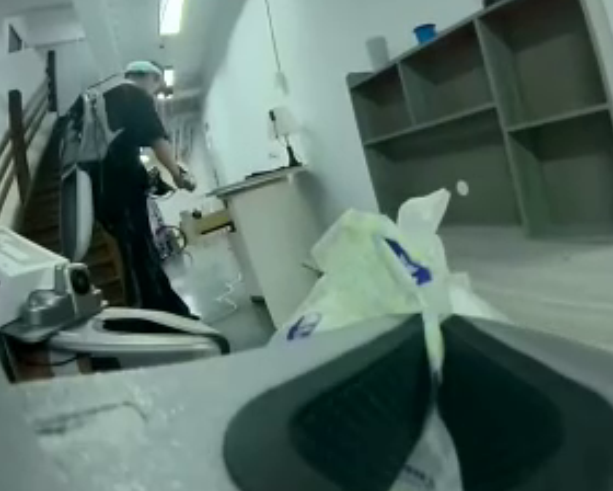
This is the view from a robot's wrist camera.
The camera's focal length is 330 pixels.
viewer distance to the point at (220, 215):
2.20 m.
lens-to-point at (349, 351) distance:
0.09 m.
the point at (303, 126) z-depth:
1.90 m.
